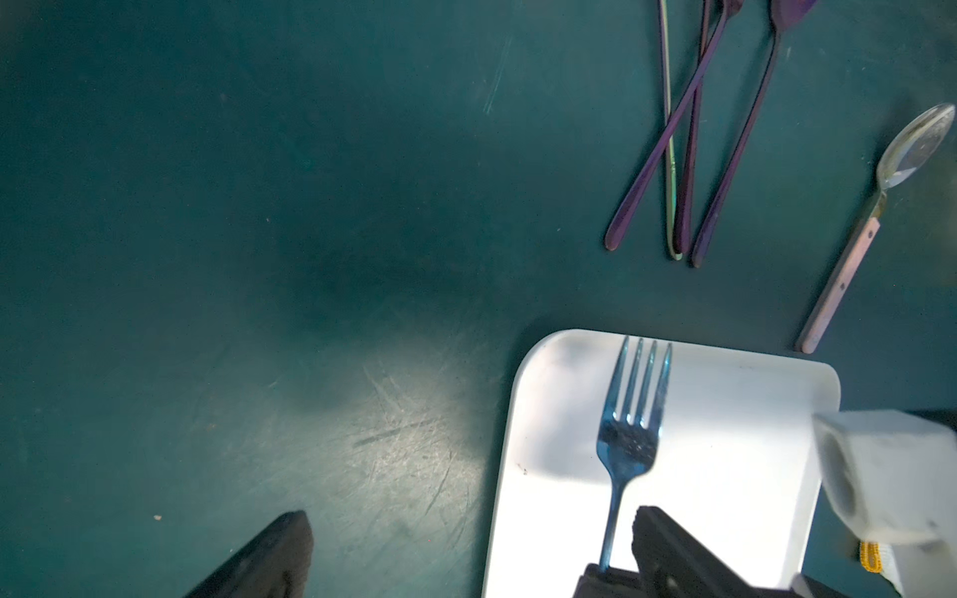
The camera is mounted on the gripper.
**Quick one: depth of the dark purple fork seen at (619, 231)?**
19.8 centimetres

**The gripper should point straight at the dark purple fork seen at (619, 231). How far must it move in each in-plane direction?**
right by 8.6 centimetres / up by 3.6 centimetres

